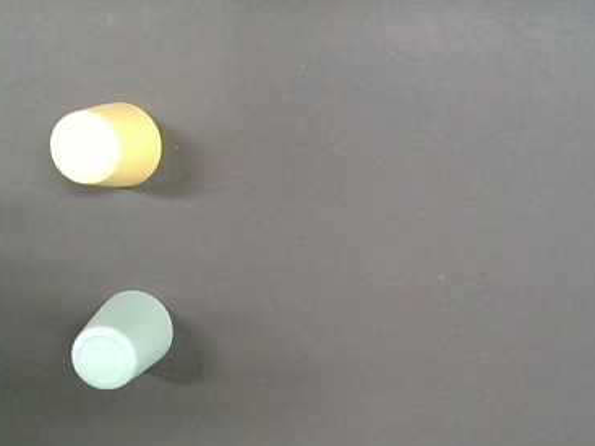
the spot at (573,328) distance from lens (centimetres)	57.8
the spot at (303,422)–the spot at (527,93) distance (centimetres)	36.9
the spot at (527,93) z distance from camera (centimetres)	55.0
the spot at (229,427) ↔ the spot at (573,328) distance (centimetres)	34.4
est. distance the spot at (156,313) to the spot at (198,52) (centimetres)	24.0
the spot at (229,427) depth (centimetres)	61.4
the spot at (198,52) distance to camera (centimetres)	56.1
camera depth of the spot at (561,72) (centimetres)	54.5
